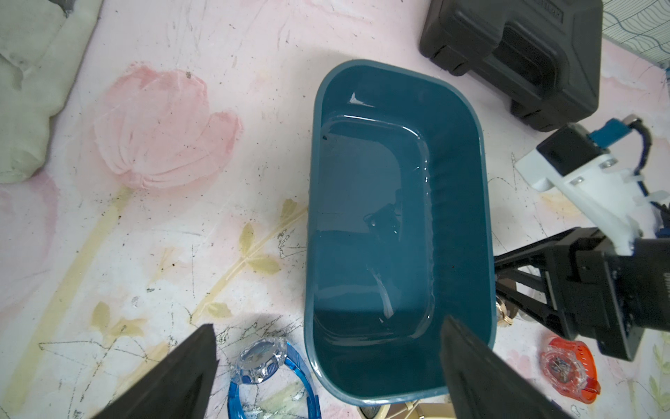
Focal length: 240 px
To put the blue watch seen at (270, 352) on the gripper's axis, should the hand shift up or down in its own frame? For pointing at the blue watch seen at (270, 352), the required vertical shift in the tool frame is down.
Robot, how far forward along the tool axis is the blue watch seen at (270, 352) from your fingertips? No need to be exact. Measured along the approach axis, the fingertips are short of the blue watch seen at (270, 352) by 5 cm.
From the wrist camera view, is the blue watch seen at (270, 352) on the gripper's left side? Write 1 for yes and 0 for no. 1
